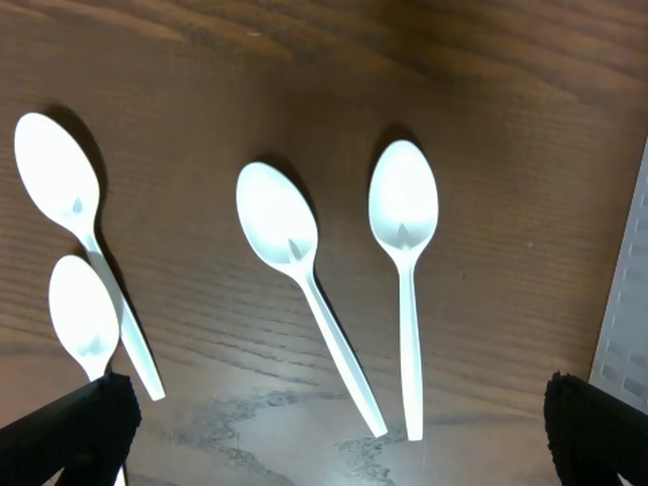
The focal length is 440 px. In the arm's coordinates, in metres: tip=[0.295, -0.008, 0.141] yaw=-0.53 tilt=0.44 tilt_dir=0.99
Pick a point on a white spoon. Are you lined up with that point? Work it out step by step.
White spoon: pixel (57, 174)
Where the gripper would land: (328, 298)
Offset right in the picture ≈ -0.146 m
Offset up in the picture ≈ 0.067 m
Picture right, in the arm's axes = (cos(yaw), sin(yaw)) = (cos(-0.53), sin(-0.53)) = (0.863, -0.506)
Picture up, in the arm's axes = (-sin(yaw), cos(yaw)) = (0.506, 0.863)
Move = offset right × picture right + offset up × picture up = -0.146 × (0.863, -0.506) + 0.067 × (0.506, 0.863) = (-0.092, 0.132) m
Goal = tip + move = (0.295, -0.008) + (-0.092, 0.132) = (0.203, 0.124) m
Length of the move = √((-0.092)² + 0.132²) = 0.161 m
Lined up (within 0.02 m)? 0.161 ≥ 0.02, so no
